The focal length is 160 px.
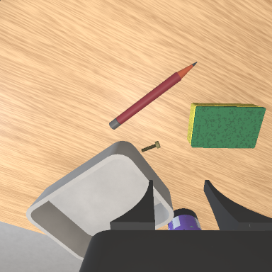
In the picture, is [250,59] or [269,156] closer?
[250,59]

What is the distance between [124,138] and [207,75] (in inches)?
5.98

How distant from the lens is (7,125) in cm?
25.9

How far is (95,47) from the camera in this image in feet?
0.687

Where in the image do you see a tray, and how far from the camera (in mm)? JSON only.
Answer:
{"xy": [97, 197], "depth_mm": 297}

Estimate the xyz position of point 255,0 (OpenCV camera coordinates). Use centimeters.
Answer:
(14.3, -16.0, 17.7)

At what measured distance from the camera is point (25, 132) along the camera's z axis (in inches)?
10.27

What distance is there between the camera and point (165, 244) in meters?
0.071

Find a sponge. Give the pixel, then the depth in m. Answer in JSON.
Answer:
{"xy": [224, 125], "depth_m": 0.203}

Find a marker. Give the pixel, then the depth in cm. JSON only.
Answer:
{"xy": [150, 97], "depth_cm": 21.4}

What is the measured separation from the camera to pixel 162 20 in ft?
0.631

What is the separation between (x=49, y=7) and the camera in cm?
19.8

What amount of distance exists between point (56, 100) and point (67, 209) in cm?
20.5

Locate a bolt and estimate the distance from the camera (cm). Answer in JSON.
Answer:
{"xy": [152, 146], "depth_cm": 24.6}

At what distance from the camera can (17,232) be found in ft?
5.650

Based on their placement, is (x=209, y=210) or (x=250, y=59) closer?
(x=250, y=59)

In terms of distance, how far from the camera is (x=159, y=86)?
0.688 feet

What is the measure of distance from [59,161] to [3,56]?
16.4 cm

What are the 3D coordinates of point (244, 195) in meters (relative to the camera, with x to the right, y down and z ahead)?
(0.201, 0.109, 0.278)

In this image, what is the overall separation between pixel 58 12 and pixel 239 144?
11.30 inches
